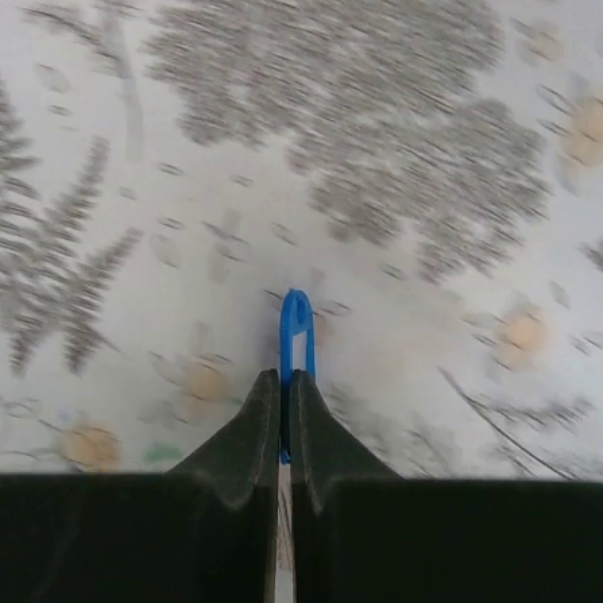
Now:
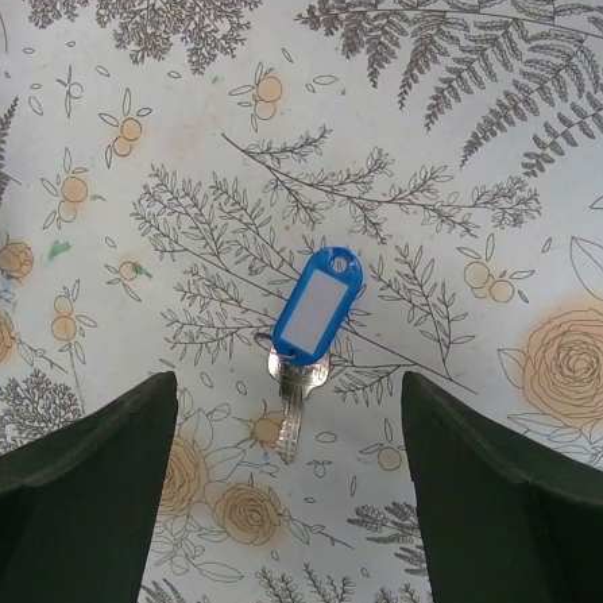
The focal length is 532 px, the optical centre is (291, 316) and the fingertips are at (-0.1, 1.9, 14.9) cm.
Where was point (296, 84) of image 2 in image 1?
[562, 335]
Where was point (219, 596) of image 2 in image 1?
out of view
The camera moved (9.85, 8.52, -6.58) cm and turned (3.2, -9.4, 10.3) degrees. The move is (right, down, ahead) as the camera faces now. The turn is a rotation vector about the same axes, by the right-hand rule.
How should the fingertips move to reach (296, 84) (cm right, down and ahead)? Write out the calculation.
In image 1: (562, 335)
Lens distortion: small
Corrected for the turn = (562, 335) rotated by (-3.2, 9.4, -10.3) degrees = (685, 306)
Shift in x = 685 - 296 = 389 px
Pixels from centre = 685 - 291 = 394 px
Depth = (focal length · move right - pixels from centre · move ahead) / shift = (532 · 9.85 - 394 · (-6.58)) / 389 = (5240.2 - (-2592.52)) / 389 = 7832.72 / 389 = 20.1 cm
Right of the camera = (x - centre x) · depth / focal length = (296 - 291) · 20.1 / 532 = 0.2 cm
Down from the camera = (y - centre y) · depth / focal length = (84 - 316) · 20.1 / 532 = -8.8 cm
From the fingertips = (right, down, depth) - fingertips = (0.2, -8.8, 20.1) - (-0.1, 1.9, 14.9) = (0.3, -10.7, 5.2) cm
Would closing now pinch that exact spot? no
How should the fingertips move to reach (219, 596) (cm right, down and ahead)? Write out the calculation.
In image 1: out of view, so can't triangulate
Estimated depth ≈ 22.8 cm
Right of the camera ≈ -3.1 cm
Down from the camera ≈ 12.2 cm
From the fingertips = (right, down, depth) - fingertips = (-3.1, 12.2, 22.8) - (-0.1, 1.9, 14.9) = (-3.0, 10.3, 7.9) cm
Would closing now pinch that exact spot? no
